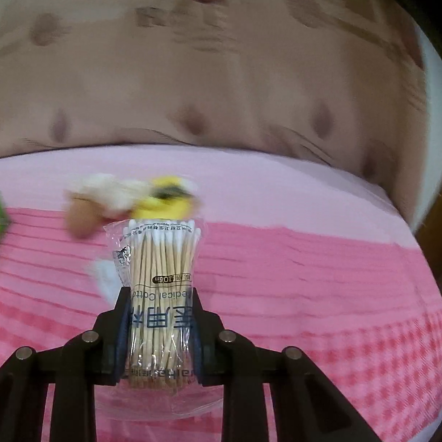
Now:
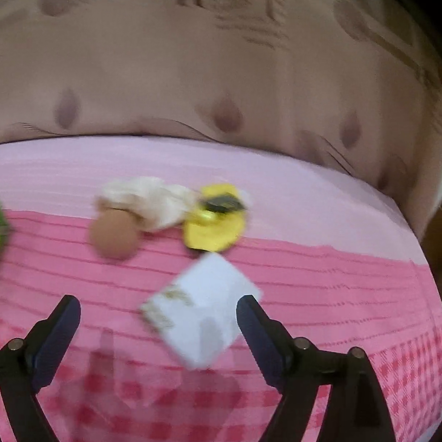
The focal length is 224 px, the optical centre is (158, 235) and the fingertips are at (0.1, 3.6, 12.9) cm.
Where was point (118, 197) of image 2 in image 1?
[79, 189]
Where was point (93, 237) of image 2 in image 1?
[68, 224]
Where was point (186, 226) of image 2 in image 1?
[135, 211]
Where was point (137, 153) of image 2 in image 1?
[118, 159]
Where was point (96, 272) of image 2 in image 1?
[69, 248]
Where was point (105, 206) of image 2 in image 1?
[71, 197]
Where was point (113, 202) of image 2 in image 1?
[76, 193]
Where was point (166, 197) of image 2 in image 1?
[117, 188]
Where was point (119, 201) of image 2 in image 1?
[80, 192]
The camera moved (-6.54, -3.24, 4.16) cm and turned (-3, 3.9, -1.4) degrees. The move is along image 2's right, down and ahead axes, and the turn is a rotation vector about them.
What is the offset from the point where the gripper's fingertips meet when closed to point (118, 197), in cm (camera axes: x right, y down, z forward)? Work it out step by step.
In image 1: (79, 189)
Lens distortion: too large to triangulate
Depth by eye ≈ 18.4 cm
Right of the camera = (x - centre x) · depth / focal length = (118 - 158) · 18.4 / 224 = -3.3 cm
Down from the camera = (y - centre y) · depth / focal length = (197 - 235) · 18.4 / 224 = -3.1 cm
Offset = (right, down, depth) - fingertips = (-3.3, -3.1, 18.4) - (0.1, 3.6, 12.9) = (-3.4, -6.7, 5.5) cm
Between the fingers? no
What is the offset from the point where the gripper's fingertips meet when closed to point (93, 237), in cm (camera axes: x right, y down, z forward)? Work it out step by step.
In image 1: (68, 224)
Lens distortion: too large to triangulate
Depth by eye ≈ 19.3 cm
Right of the camera ≈ -5.8 cm
Down from the camera ≈ 0.2 cm
Offset = (right, down, depth) - fingertips = (-5.8, 0.2, 19.3) - (0.1, 3.6, 12.9) = (-5.9, -3.4, 6.4) cm
Between the fingers? no
